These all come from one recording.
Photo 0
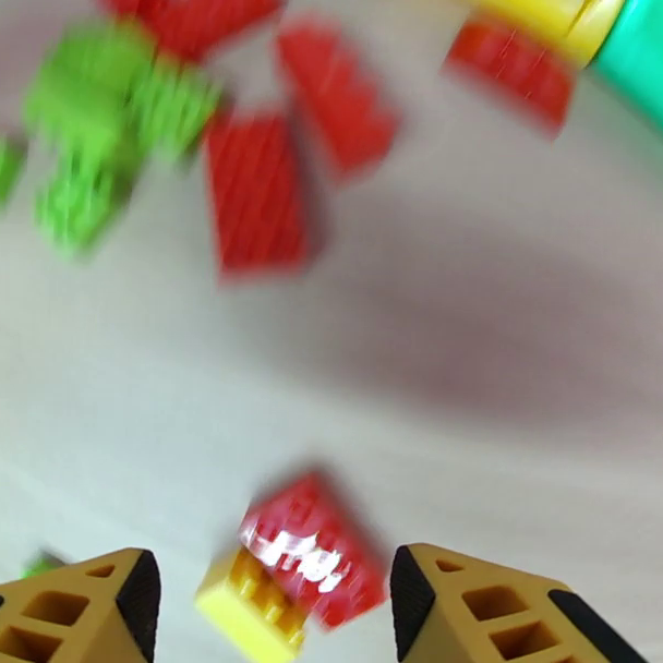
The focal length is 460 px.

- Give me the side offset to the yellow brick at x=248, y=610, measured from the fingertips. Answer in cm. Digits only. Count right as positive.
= -1.0
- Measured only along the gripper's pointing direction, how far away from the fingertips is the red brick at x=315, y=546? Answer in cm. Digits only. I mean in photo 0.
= 5.3
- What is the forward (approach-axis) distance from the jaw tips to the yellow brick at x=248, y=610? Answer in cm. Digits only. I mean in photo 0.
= 3.3
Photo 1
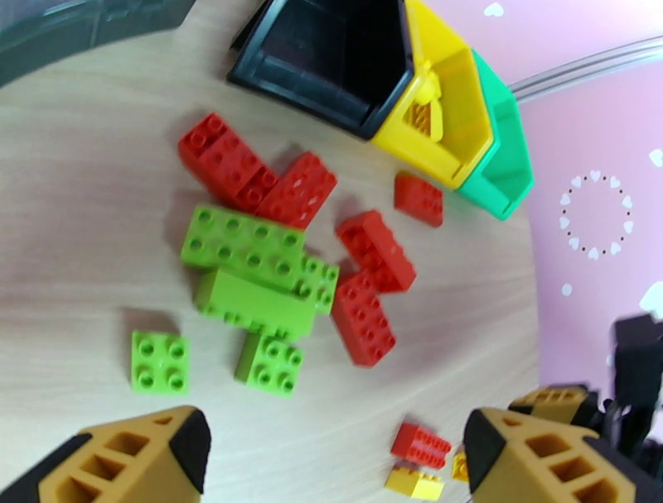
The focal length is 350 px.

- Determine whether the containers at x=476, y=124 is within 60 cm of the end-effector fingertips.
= Yes
